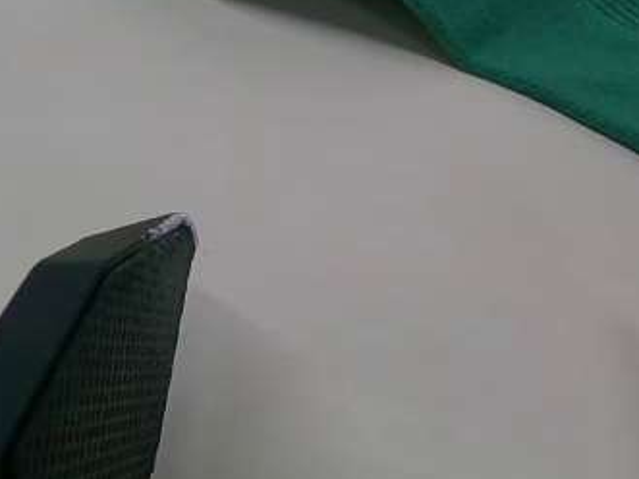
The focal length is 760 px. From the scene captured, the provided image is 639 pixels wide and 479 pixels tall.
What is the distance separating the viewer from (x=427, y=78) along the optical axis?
0.561 ft

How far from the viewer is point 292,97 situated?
6.36 inches

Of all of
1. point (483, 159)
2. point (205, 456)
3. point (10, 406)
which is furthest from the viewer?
point (483, 159)

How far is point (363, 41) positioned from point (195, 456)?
0.353 ft

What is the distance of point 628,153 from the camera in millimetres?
160

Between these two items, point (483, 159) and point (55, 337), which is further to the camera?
point (483, 159)

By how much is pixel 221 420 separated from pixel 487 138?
84mm

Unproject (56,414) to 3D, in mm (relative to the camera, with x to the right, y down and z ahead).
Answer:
(-21, 14, 66)

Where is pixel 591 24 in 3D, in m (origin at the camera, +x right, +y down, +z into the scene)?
(0.069, -0.054, 0.182)

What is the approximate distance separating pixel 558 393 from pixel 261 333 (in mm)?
46

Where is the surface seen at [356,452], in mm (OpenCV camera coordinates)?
(5, 29, 109)

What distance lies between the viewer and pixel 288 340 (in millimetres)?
119

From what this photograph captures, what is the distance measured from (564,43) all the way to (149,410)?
136 mm

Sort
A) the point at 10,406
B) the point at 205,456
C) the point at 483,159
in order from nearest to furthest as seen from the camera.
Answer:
the point at 10,406
the point at 205,456
the point at 483,159

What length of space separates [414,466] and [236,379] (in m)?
0.028

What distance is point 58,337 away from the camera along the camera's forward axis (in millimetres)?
68

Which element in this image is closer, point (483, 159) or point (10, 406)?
point (10, 406)

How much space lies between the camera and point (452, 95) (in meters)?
0.168

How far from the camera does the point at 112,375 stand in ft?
0.252

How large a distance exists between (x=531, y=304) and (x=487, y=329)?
10 millimetres

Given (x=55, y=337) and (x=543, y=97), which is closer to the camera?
(x=55, y=337)

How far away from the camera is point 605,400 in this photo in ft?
0.376

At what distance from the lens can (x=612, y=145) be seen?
0.162 meters
